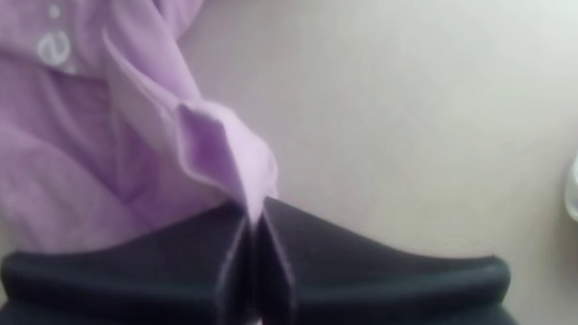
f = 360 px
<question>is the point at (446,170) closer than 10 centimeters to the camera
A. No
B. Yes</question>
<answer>A. No</answer>
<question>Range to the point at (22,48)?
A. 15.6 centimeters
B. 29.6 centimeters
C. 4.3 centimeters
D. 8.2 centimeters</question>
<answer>A. 15.6 centimeters</answer>
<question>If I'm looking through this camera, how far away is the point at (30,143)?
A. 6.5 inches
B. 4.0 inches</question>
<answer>A. 6.5 inches</answer>
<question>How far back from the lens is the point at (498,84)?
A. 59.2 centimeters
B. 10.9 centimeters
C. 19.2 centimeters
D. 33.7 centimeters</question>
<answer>C. 19.2 centimeters</answer>
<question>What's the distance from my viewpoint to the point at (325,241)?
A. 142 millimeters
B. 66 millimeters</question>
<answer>B. 66 millimeters</answer>
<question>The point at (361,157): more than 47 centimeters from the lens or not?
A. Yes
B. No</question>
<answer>B. No</answer>
